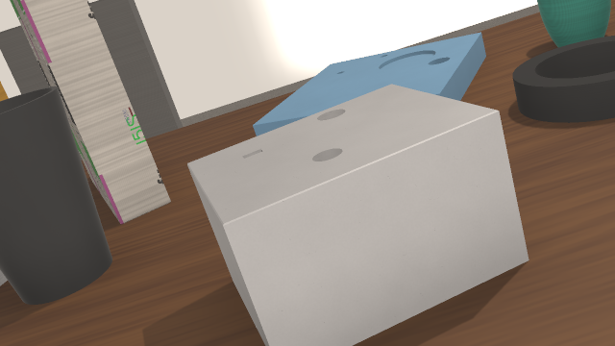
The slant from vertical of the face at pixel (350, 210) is 0°.
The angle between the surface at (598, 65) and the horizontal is 90°.
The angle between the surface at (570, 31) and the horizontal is 74°.
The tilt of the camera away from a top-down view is 71°.
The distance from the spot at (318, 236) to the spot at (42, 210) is 20 centimeters.
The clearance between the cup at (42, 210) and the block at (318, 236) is 10 centimeters.
